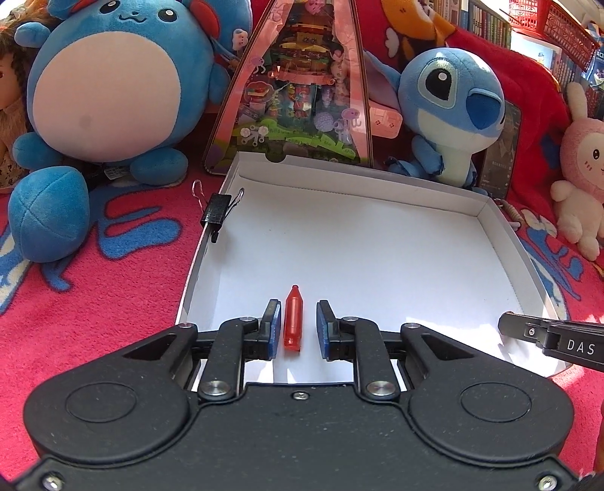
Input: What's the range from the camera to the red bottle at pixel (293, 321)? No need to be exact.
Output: 17 centimeters
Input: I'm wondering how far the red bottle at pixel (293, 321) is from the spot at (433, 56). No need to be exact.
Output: 29 centimeters
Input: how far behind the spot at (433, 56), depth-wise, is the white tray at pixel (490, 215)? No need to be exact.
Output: 6 centimeters
